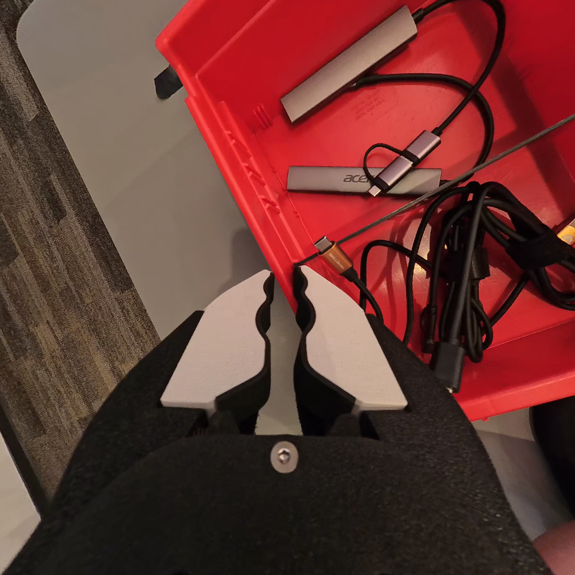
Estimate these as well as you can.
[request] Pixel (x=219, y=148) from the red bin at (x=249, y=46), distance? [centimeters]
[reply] roughly 7.9 cm
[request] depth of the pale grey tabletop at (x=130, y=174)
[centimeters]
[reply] roughly 26.6 cm
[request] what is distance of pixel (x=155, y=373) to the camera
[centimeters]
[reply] roughly 7.0 cm
